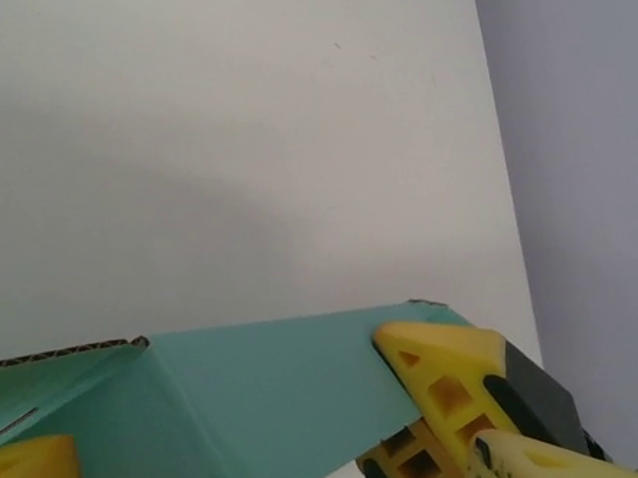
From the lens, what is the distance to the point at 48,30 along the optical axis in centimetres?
23.6

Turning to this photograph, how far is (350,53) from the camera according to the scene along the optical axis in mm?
440

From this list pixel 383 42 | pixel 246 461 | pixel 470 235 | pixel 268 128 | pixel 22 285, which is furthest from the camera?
pixel 470 235

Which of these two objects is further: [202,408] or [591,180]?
[591,180]

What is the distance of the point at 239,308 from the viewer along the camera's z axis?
0.302 m

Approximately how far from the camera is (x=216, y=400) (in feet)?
0.333

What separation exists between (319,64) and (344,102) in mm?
35

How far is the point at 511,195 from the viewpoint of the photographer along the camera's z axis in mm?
717

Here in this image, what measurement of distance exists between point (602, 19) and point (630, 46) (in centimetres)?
4.3

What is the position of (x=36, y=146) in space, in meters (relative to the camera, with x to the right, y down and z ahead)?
(-0.117, -0.039, 0.224)

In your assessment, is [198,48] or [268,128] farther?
[268,128]

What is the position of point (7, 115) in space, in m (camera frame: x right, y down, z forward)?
(-0.125, -0.050, 0.216)

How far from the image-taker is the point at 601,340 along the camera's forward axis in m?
0.671

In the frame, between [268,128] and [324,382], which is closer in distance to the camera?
[324,382]

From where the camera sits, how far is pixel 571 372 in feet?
2.276

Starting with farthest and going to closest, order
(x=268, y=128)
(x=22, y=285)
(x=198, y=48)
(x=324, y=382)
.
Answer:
(x=268, y=128) > (x=198, y=48) > (x=22, y=285) > (x=324, y=382)

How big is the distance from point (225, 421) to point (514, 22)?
71.6 cm

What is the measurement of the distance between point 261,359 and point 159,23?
0.744 feet

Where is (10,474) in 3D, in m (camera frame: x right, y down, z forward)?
(-0.042, 0.032, 0.072)

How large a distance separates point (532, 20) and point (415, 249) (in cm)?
38.5

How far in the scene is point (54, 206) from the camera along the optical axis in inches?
8.89

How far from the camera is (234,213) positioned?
310 mm

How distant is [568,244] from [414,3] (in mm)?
332
